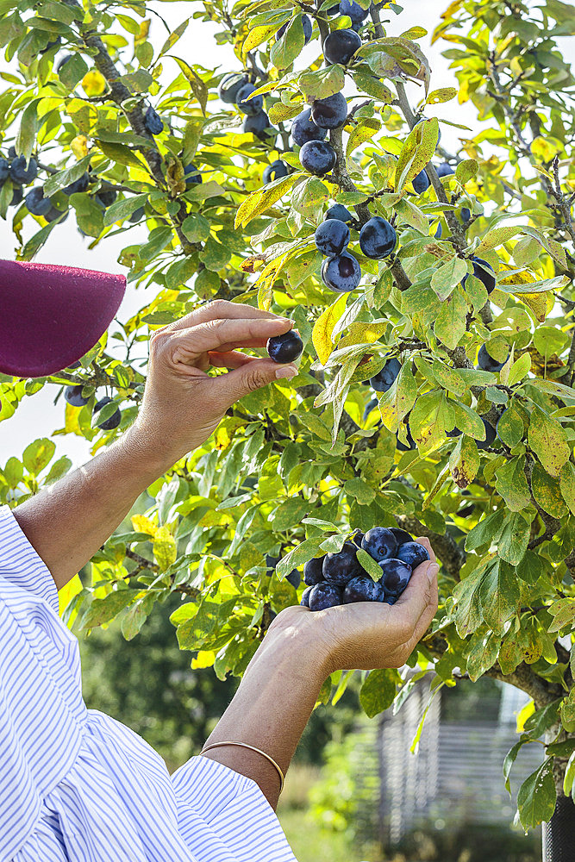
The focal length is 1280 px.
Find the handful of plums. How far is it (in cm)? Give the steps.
Position in the image: (355, 578)
Opposite edges: (302, 596), (422, 546)
Apparent size = √((422 - 302)² + (596 - 546)²) = 130 px
Actual size ≈ 10.8 cm
Depth = focal length · actual size / apparent size = 1280 · 10.8 / 130 = 106.3 cm
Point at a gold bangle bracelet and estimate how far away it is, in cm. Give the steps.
Position in the image: (251, 749)
Opposite edges: (214, 742), (283, 773)
Apparent size = √((283 - 214)² + (773 - 742)²) = 76 px
Actual size ≈ 5.4 cm
Depth = focal length · actual size / apparent size = 1280 · 5.4 / 76 = 90.9 cm
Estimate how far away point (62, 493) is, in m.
0.996
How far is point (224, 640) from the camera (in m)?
1.274
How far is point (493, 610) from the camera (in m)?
1.057
